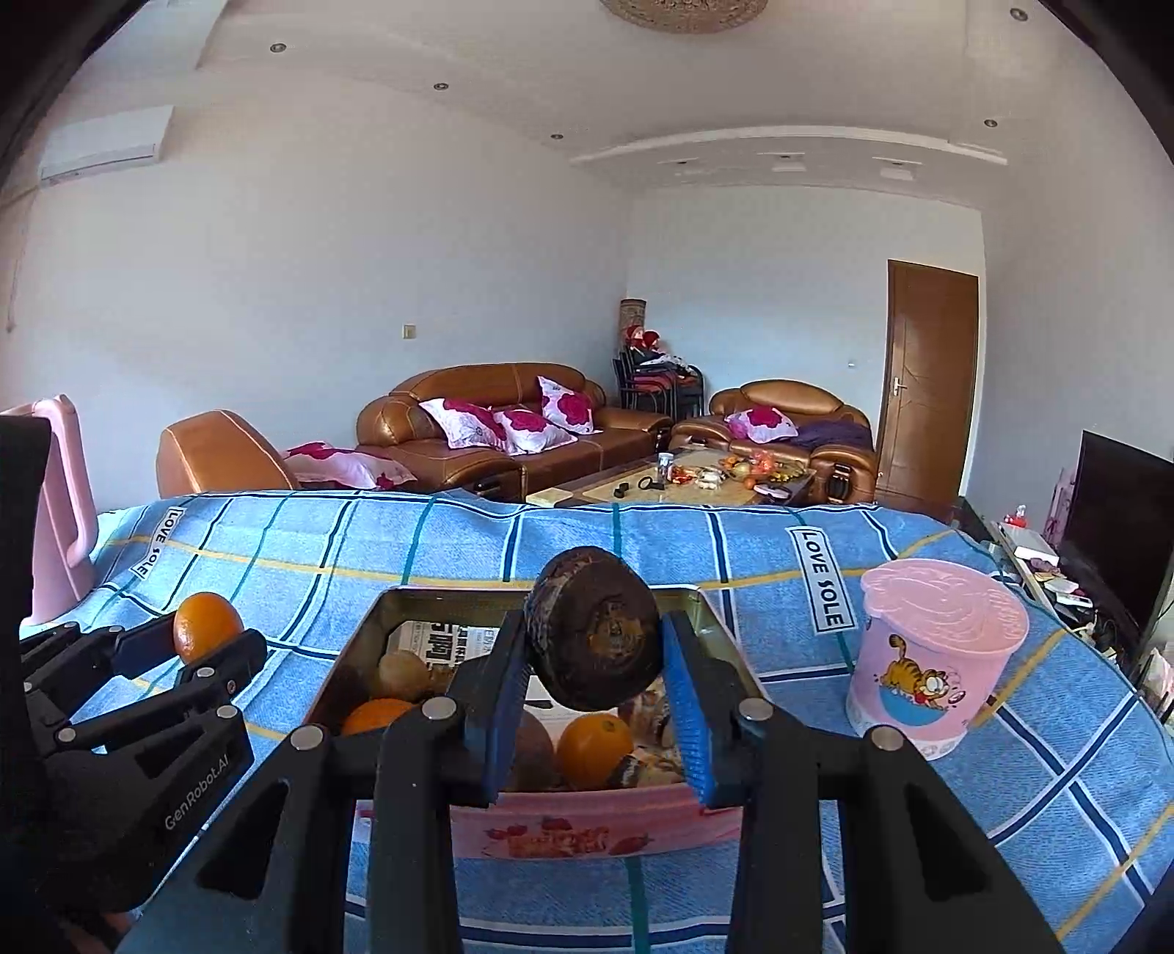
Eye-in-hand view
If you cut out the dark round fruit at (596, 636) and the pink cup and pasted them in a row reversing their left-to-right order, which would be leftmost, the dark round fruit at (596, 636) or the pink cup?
the pink cup
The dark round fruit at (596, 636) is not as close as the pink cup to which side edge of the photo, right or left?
right
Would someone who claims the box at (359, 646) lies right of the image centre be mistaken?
yes
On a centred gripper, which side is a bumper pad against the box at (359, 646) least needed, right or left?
right
